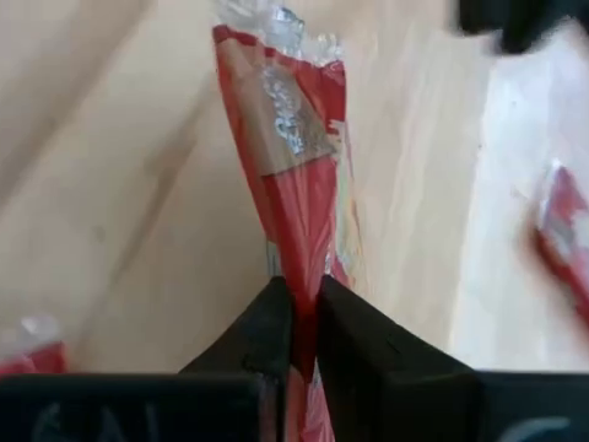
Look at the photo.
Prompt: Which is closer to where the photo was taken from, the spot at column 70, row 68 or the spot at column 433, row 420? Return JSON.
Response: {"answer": "spot at column 433, row 420"}

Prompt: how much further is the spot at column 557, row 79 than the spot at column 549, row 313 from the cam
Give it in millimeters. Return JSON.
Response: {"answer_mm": 109}

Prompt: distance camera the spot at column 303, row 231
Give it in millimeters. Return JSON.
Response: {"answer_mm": 94}

